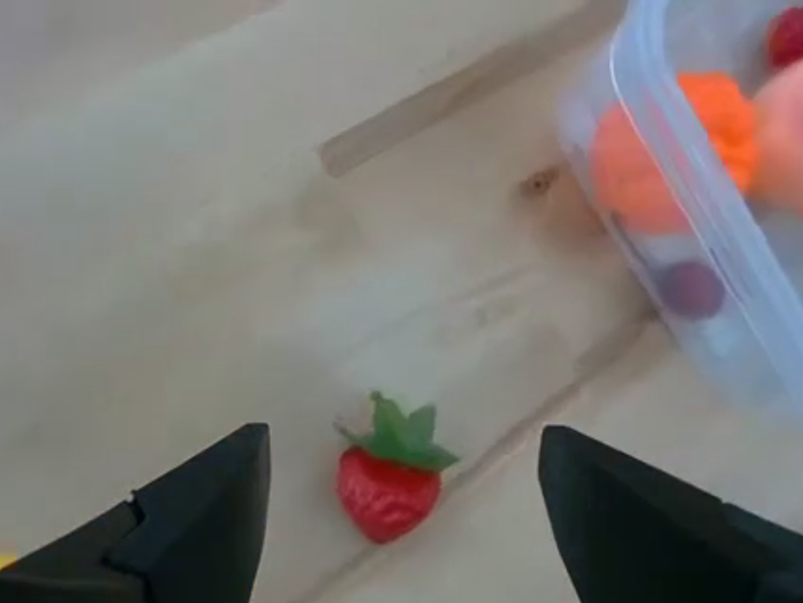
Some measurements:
- Own-frame vertical gripper shift toward the strawberry at (391,485): down
- the strawberry at (391,485) forward offset from the jaw tips along the gripper's pointing direction: 0.05m
